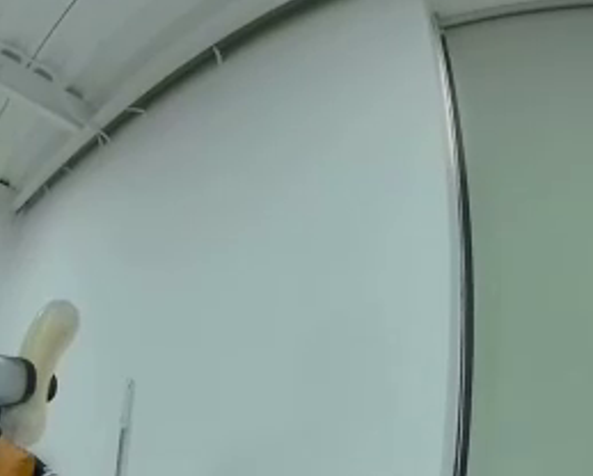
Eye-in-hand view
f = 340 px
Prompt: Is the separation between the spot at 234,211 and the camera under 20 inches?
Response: Nope

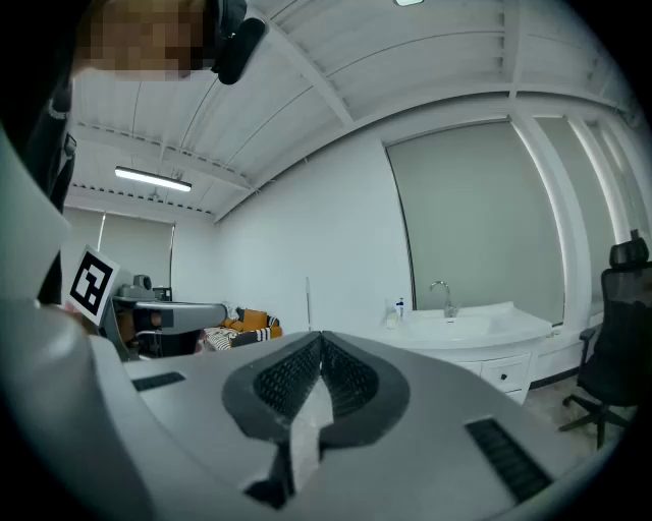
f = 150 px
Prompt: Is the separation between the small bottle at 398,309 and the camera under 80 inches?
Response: Yep

